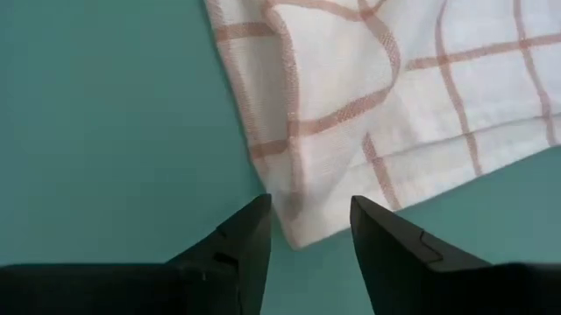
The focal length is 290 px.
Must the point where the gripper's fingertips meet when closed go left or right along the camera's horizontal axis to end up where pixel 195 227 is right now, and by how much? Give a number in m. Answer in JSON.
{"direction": "left", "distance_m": 0.053}

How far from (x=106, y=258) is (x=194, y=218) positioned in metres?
0.043

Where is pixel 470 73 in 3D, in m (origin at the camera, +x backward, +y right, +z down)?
(-0.173, 0.115, -0.052)

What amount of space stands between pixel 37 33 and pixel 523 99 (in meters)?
0.275

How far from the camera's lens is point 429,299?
0.057 m

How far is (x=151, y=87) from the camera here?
0.466 feet

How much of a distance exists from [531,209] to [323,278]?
5.86 inches

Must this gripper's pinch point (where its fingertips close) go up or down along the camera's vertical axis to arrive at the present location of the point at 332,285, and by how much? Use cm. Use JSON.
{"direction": "down", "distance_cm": 5.0}

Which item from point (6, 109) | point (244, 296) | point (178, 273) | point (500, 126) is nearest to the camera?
point (178, 273)

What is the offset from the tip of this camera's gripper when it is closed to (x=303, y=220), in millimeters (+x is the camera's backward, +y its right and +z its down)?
(-30, 0, 12)

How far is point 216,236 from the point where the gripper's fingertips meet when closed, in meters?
0.048

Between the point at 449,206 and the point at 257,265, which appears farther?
the point at 449,206

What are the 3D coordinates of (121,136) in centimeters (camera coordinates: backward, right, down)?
(-13.7, -7.8, -1.1)

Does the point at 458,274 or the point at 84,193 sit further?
the point at 84,193

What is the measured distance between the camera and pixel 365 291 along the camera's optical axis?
15.7 cm

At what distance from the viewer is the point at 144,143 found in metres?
0.139

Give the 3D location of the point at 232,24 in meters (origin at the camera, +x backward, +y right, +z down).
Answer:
(-0.141, -0.025, -0.067)

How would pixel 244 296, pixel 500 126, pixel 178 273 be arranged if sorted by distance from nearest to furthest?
pixel 178 273 < pixel 244 296 < pixel 500 126

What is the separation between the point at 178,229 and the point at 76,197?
0.159ft

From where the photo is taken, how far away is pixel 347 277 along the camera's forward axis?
0.156m

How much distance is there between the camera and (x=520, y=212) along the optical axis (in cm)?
18.3

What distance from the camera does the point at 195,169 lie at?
0.143 meters

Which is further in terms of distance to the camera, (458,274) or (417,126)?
(417,126)

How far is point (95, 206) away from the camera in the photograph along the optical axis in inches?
5.22

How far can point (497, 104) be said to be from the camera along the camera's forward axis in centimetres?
17.6

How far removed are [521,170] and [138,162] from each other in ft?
0.767

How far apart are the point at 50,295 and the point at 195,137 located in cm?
11.4
